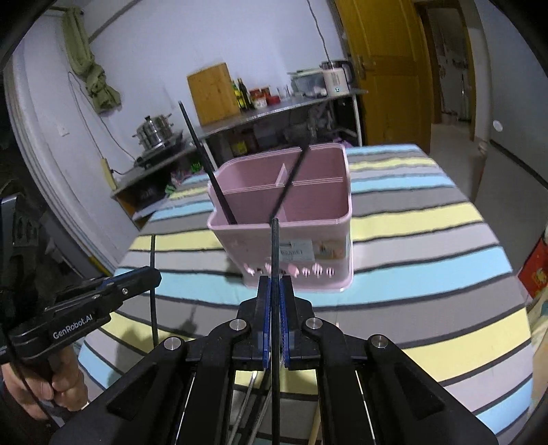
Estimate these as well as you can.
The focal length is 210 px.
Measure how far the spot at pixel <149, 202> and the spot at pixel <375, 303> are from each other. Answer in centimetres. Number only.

151

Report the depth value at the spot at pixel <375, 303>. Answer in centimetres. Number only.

20

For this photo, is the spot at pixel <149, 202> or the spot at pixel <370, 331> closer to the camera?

spot at pixel <370, 331>

